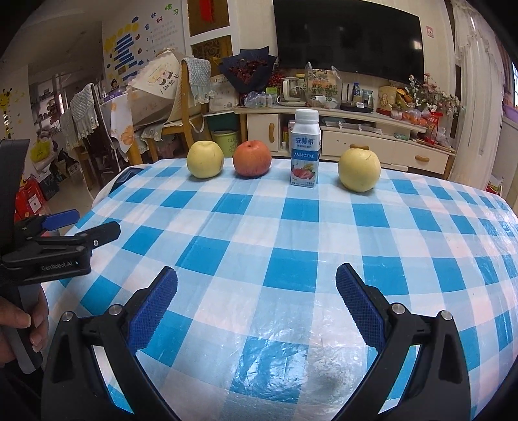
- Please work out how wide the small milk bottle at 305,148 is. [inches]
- 2.0 in
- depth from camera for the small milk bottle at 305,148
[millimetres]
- 310 mm
